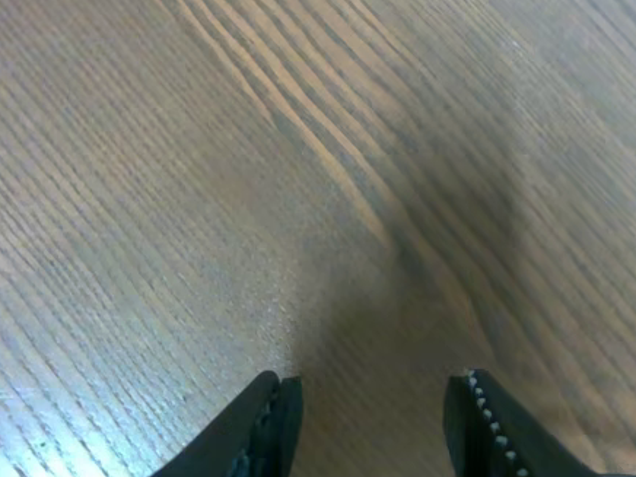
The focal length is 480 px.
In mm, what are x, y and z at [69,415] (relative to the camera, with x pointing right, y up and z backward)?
(-83, -59, -170)

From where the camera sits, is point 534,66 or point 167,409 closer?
point 167,409

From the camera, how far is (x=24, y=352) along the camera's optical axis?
0.17m

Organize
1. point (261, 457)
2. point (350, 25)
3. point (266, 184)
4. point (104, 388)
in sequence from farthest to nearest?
point (350, 25) > point (266, 184) > point (104, 388) > point (261, 457)

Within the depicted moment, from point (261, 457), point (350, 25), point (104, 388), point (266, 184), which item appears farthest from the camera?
point (350, 25)

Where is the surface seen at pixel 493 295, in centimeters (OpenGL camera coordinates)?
(7.8, -2.5, -20.3)

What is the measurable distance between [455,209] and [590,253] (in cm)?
7.2

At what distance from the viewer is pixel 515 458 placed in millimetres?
61

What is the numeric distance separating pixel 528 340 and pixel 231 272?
13.0 centimetres

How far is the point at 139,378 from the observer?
0.18m

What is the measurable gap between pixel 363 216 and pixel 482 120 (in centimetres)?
8.2

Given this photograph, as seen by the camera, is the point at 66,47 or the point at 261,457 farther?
the point at 66,47

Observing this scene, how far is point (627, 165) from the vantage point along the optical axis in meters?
0.23

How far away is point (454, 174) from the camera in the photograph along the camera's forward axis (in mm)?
217

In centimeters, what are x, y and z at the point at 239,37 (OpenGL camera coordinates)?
(-3.5, 9.2, -22.0)

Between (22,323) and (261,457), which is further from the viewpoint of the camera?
(22,323)

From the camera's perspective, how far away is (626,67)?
9.97 inches

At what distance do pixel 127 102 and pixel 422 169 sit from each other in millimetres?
129

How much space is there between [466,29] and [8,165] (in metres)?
0.22

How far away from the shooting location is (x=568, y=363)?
0.20 m

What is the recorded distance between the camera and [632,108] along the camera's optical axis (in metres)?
0.24

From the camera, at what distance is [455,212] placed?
21.1 cm

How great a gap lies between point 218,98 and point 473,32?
13.8 cm
